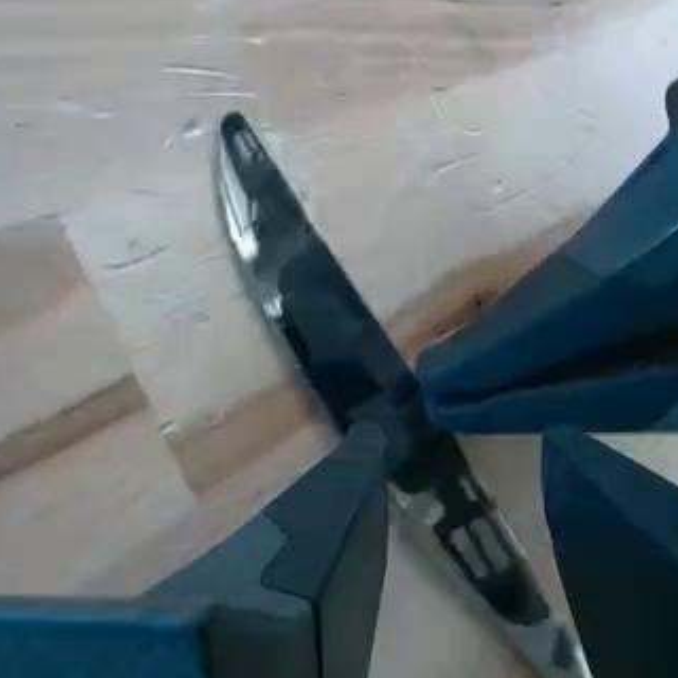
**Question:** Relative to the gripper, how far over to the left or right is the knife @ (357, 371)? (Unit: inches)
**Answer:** Close to 0.6 in left.

